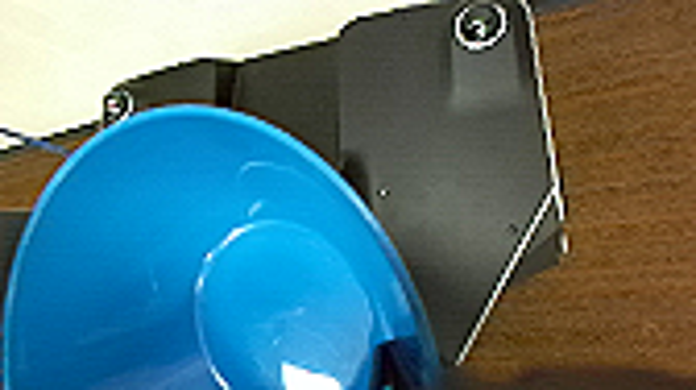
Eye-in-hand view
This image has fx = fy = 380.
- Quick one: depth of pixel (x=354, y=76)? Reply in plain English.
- It's about 47.1 centimeters away.
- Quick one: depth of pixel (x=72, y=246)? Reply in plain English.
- It's about 15.1 centimeters away.
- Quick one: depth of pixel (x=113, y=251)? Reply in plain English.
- It's about 16.1 centimeters away.
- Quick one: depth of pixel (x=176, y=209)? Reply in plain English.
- It's about 16.6 centimeters away.
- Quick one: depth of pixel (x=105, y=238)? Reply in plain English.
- It's about 15.7 centimeters away.
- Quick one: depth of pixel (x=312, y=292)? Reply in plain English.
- It's about 16.2 centimeters away.
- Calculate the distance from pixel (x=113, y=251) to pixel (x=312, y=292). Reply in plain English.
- Somewhere around 8.7 centimeters.
